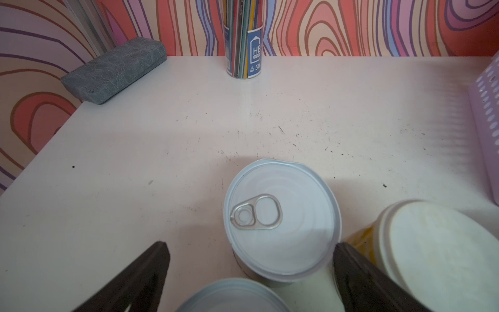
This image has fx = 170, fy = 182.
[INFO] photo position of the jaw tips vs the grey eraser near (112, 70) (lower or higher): lower
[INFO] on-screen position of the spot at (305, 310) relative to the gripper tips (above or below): below
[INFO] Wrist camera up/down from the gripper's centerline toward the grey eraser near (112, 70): up
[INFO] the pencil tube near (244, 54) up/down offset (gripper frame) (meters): up 0.09
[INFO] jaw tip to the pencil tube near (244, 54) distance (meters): 0.28
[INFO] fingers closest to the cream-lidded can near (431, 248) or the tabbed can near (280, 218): tabbed can
